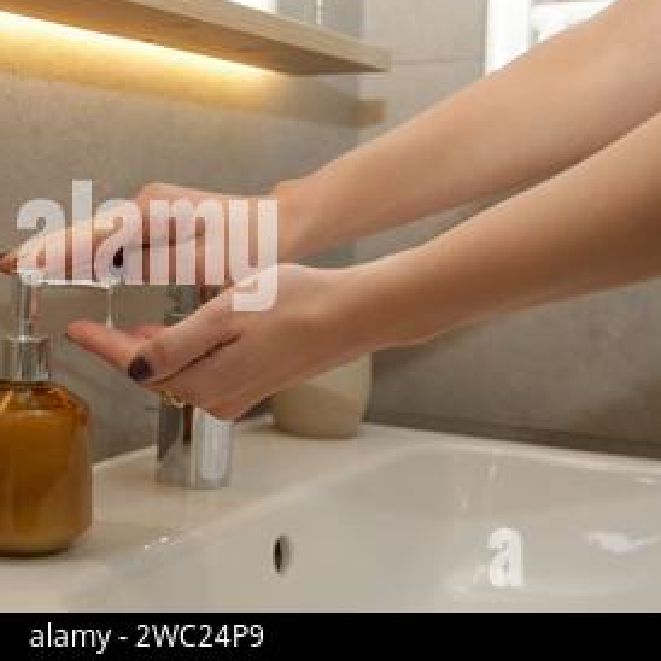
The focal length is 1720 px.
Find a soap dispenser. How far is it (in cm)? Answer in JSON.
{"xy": [18, 449], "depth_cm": 104.5}
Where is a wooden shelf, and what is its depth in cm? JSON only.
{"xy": [102, 1], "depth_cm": 113.8}
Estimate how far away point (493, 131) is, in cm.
120.2
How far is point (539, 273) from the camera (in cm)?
95.5
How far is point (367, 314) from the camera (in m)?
1.00
